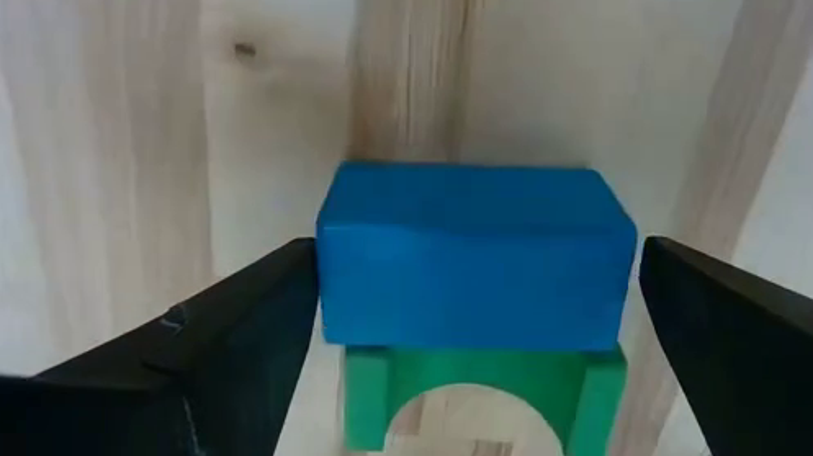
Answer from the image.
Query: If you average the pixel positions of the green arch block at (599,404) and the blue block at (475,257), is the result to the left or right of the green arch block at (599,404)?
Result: left
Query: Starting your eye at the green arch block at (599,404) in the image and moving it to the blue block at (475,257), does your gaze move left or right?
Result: left
